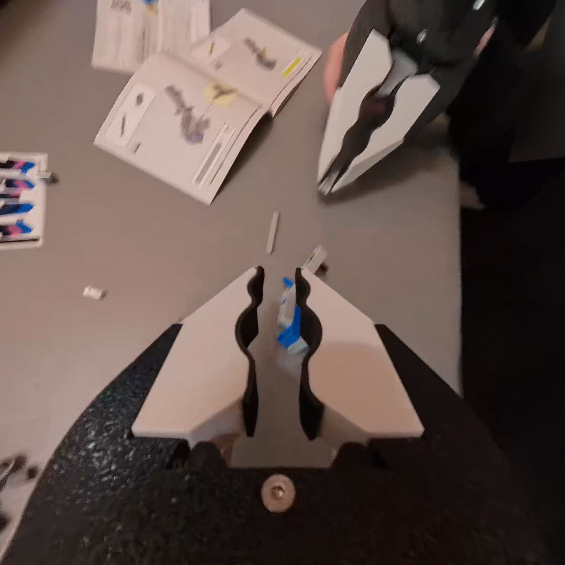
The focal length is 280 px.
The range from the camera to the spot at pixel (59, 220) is 20 cm.
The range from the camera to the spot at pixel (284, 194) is 25 cm.
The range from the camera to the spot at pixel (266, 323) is 20 cm.
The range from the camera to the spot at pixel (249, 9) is 35 cm.
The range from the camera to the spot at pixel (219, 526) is 4 cm.
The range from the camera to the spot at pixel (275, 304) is 21 cm.
